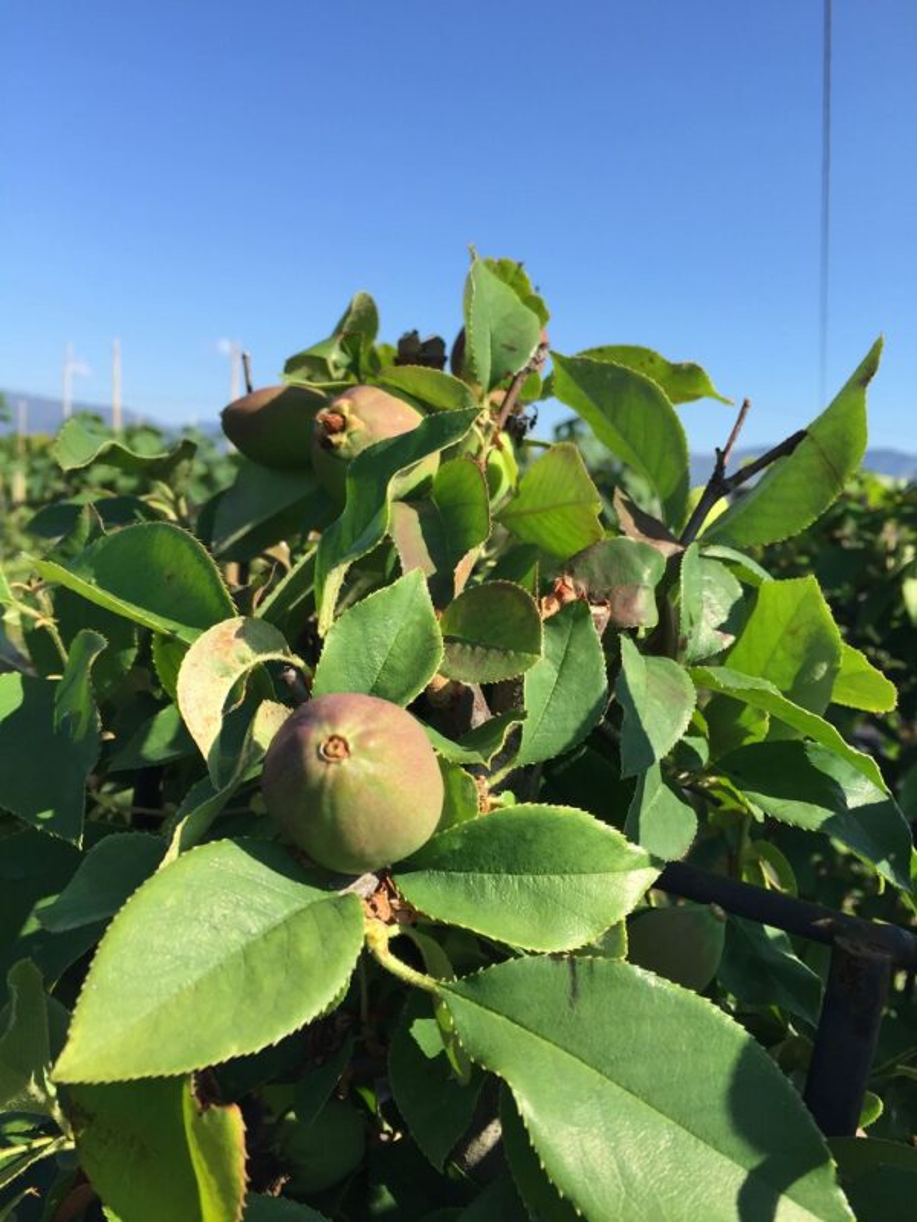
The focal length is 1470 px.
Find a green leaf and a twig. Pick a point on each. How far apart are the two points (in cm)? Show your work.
Green leaf: pixel (211, 966), depth ~ 30.0 cm
Twig: pixel (734, 480), depth ~ 43.9 cm
Gap across the image ~ 17.3 cm
Depth gap = 43.9 - 30.0 = 13.9 cm
Total distance = sqrt(gap across the image**2 + depth gap**2) = sqrt(17.3**2 + 13.9**2) = 22.2 cm
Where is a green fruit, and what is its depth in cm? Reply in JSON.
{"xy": [353, 782], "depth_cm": 31.4}
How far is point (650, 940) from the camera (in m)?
0.40
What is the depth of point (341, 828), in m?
0.32
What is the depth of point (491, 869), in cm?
33.4
